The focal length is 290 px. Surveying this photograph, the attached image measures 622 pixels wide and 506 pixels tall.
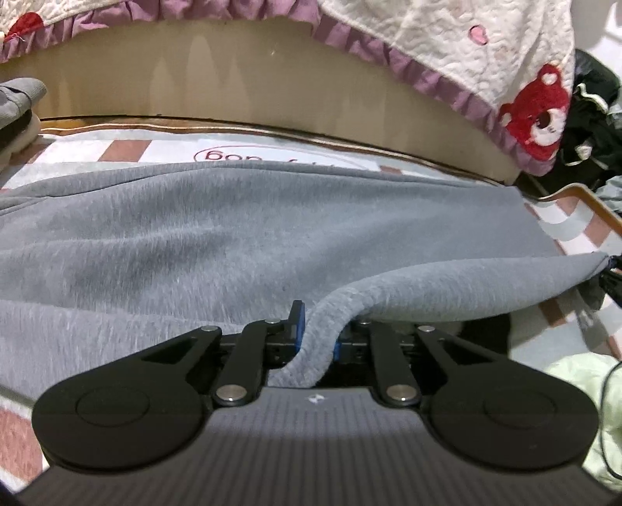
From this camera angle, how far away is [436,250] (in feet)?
1.076

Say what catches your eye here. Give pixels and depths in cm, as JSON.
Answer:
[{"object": "grey fleece garment", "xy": [241, 233], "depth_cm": 25.8}, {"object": "checked pink-and-white mat", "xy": [124, 149], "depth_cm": 33.7}]

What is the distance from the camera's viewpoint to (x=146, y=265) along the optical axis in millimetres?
193

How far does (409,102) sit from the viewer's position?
464mm

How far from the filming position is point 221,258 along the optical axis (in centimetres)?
23.3

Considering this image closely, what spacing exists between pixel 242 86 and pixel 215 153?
0.139m

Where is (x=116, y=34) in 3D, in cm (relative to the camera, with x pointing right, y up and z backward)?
(-32.6, 34.2, -29.9)

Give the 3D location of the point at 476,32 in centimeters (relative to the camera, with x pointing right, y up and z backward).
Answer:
(27.9, 36.2, -34.5)

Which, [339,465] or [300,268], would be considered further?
[300,268]

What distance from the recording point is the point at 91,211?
198mm

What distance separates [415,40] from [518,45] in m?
0.227

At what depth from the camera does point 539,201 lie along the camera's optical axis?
0.622 meters

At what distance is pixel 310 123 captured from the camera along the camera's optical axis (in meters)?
0.481

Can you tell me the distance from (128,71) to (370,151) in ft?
1.501

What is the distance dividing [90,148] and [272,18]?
0.337 m

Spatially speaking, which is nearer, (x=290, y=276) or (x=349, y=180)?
(x=290, y=276)

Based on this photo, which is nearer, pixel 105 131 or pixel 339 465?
pixel 339 465

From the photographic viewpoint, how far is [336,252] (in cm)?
27.8
